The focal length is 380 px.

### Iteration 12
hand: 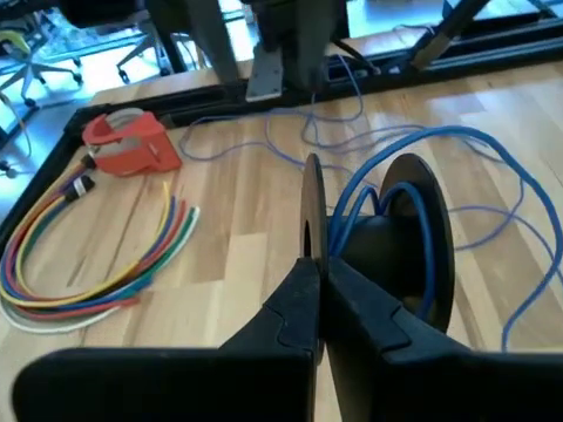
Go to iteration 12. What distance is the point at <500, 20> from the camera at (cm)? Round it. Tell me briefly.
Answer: 55 cm.

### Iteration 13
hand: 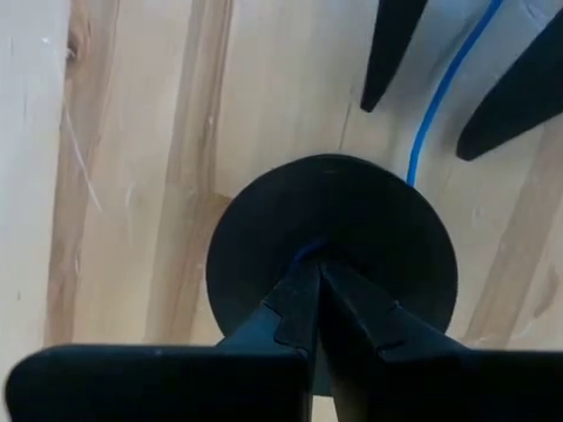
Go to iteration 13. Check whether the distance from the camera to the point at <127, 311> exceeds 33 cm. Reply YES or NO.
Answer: NO
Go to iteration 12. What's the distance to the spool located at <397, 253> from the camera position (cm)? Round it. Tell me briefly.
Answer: The spool located at <397, 253> sits about 13 cm away.
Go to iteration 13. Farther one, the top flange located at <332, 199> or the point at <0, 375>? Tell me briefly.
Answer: The point at <0, 375> is further away.
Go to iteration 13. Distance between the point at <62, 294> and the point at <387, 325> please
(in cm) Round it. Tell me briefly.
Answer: Close to 13 cm.
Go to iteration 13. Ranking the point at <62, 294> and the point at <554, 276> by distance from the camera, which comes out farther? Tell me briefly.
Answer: The more distant is the point at <62, 294>.
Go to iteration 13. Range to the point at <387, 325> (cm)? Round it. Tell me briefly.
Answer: I'd say 7 cm.
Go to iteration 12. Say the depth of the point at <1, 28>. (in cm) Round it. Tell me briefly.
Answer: Maybe 292 cm.
